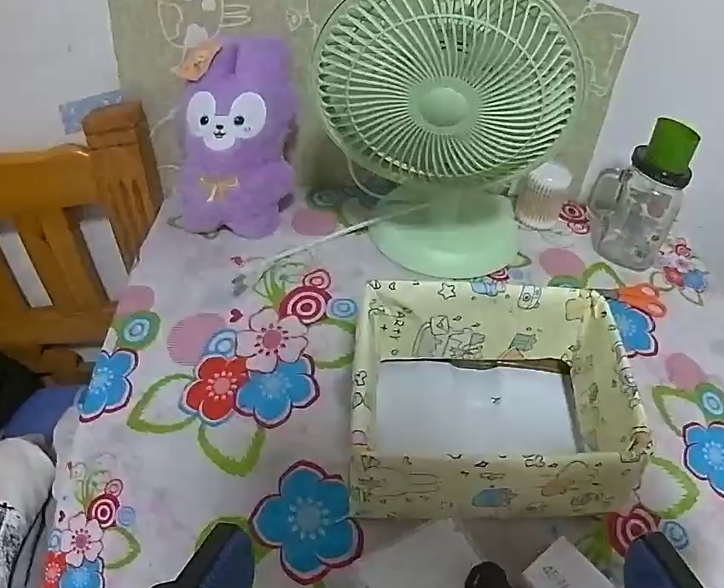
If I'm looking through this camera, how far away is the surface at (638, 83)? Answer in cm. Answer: Its depth is about 56 centimeters.
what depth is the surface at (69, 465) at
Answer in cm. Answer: Somewhere near 39 centimeters.
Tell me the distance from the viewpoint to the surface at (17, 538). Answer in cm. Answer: It's roughly 47 centimeters from the lens.
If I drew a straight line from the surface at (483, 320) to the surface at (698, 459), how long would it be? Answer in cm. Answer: Roughly 25 centimeters.
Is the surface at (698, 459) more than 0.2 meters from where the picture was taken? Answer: Yes.
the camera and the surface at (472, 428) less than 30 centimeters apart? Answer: No.
